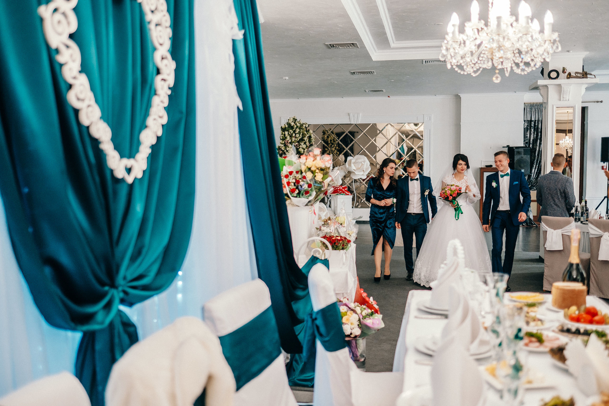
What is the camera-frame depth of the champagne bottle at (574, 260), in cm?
233.0
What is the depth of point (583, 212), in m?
8.505
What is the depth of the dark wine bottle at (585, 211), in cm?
815.0
